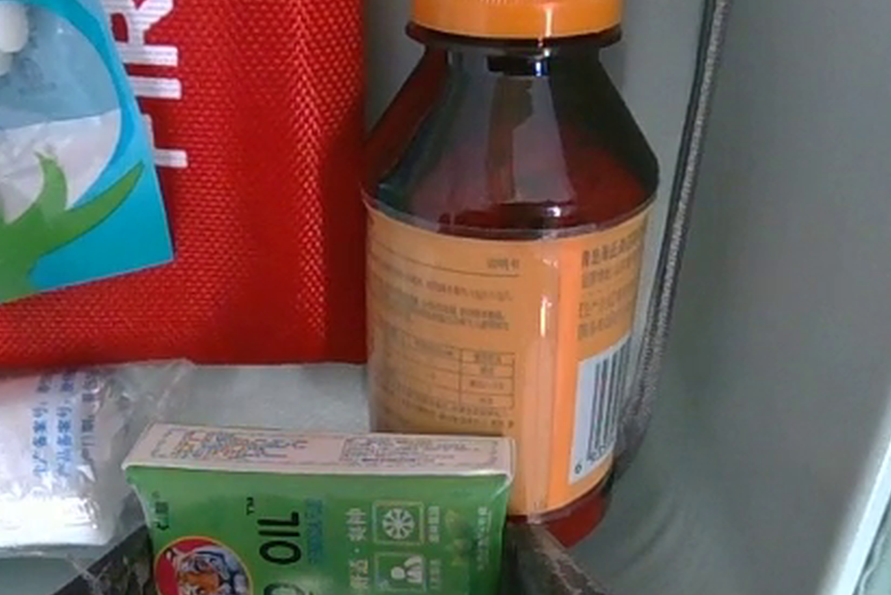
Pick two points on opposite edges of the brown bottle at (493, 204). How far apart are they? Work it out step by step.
Actual size ≈ 4.0 cm
Opposite edges: (363, 189), (644, 223)
Apparent size = √((644 − 363)² + (223 − 189)²) = 283 px
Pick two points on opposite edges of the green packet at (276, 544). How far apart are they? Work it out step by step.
Actual size ≈ 5.0 cm
Opposite edges: (152, 542), (501, 549)
Apparent size = √((501 − 152)² + (549 − 542)²) = 349 px
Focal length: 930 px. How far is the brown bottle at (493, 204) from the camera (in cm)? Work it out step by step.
Depth = focal length × actual size ÷ apparent size = 930 × 4.0 ÷ 283 = 13.1 cm
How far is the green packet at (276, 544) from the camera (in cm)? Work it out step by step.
Depth = focal length × actual size ÷ apparent size = 930 × 5.0 ÷ 349 = 13.3 cm
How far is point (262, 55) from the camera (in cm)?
13.8
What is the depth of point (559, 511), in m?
0.150
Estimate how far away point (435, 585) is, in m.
0.133
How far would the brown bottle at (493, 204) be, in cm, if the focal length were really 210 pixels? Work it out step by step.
Depth = focal length × actual size ÷ apparent size = 210 × 4.0 ÷ 283 = 3.0 cm
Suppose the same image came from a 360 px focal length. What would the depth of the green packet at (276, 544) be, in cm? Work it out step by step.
Depth = focal length × actual size ÷ apparent size = 360 × 5.0 ÷ 349 = 5.2 cm
